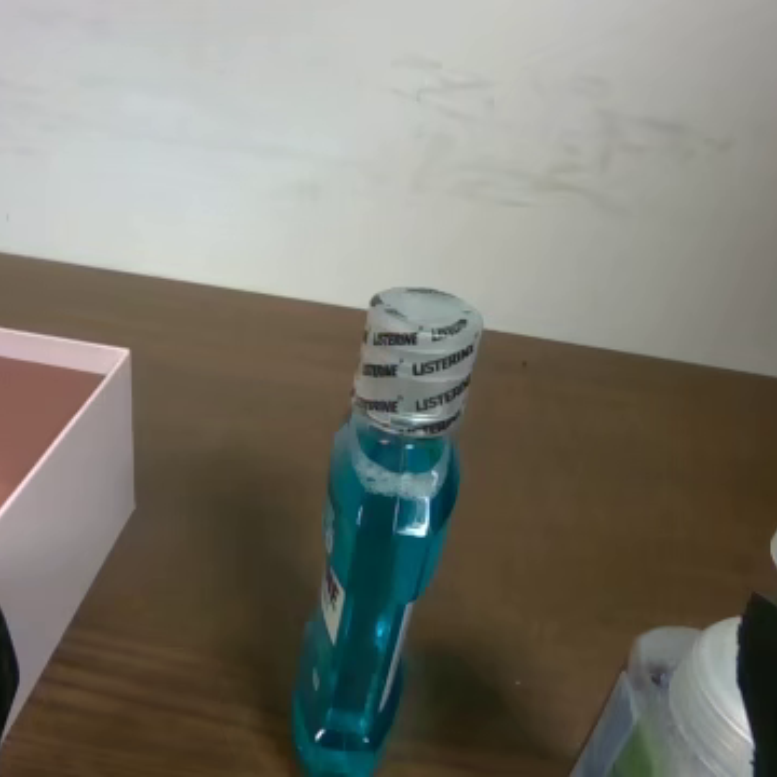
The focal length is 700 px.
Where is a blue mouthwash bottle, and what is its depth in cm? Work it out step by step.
Position in the image: (391, 473)
Edge pixels: (324, 525), (441, 544)
Size in the image = √((441 - 324)² + (544 - 525)²) = 119 px
True size ≈ 3.3 cm
Depth = focal length · true size / size in the image = 700 · 3.3 / 119 = 19.4 cm
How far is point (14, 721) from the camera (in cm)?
8.8
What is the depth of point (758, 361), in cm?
62.3
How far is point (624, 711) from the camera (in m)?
0.19
